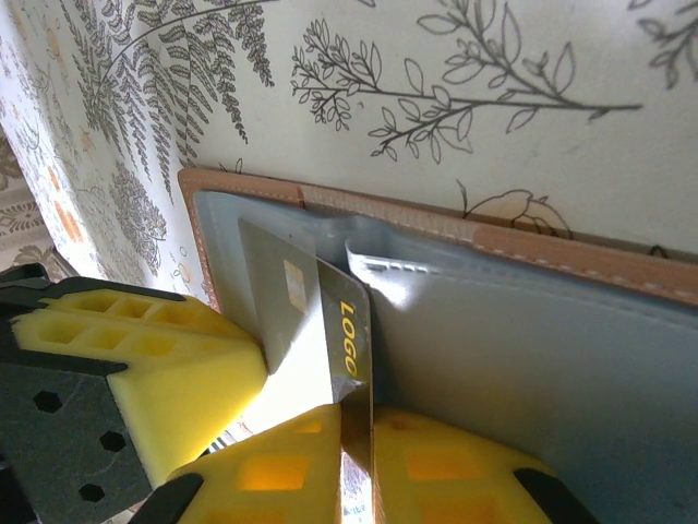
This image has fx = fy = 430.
[INFO] the dark card at (x=347, y=329) depth value: 88 mm
[INFO] range to the holder at (x=524, y=349): 63 mm
[INFO] more remote of pixel (x=417, y=443) and pixel (x=112, y=318): pixel (x=112, y=318)
[INFO] shallower of pixel (x=380, y=190) and pixel (x=540, y=155): pixel (x=540, y=155)
